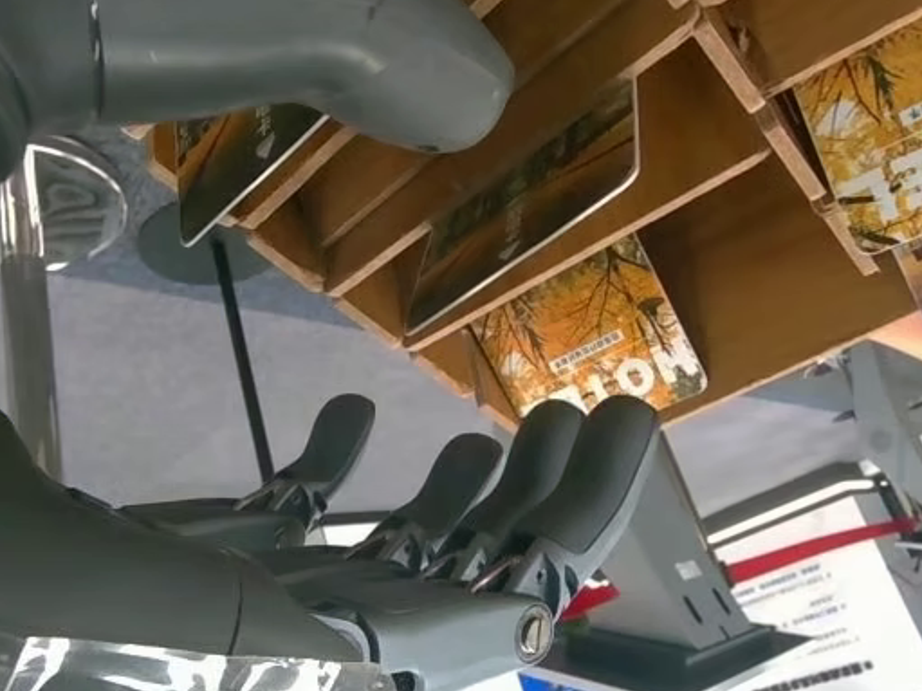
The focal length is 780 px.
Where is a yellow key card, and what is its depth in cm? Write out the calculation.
Pixel: (589, 332)
Edges: (507, 396), (673, 309)
Apparent span = sqrt((673 - 507)^2 + (396 - 309)^2) = 187 px
Actual span ≈ 5.0 cm
Distance from the camera = focal length * actual span / apparent span = 780 * 5.0 / 187 = 20.9 cm
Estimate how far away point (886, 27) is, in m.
0.131
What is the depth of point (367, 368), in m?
2.044
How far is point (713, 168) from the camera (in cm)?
15.3
